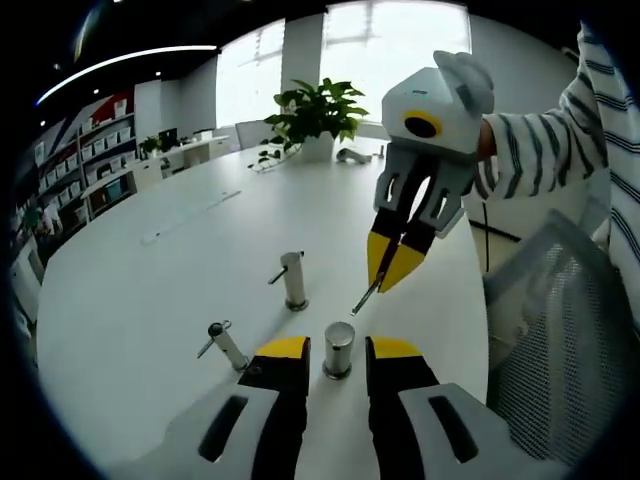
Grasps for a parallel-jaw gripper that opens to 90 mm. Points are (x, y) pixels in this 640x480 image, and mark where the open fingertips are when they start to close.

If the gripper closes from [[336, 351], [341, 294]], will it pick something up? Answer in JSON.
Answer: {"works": false, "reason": "finger_hits_object"}

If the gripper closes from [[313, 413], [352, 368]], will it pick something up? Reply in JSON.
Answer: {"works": false, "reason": "finger_hits_object"}

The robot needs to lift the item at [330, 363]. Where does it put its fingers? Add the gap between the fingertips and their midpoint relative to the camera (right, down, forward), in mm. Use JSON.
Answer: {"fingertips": [[310, 349], [363, 355]], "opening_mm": 41, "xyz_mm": [2, 84, 150]}

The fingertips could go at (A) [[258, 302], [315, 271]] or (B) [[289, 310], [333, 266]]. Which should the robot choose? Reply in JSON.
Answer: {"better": "A", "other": "slips"}

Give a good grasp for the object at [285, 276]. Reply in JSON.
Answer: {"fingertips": [[254, 299], [316, 270]]}

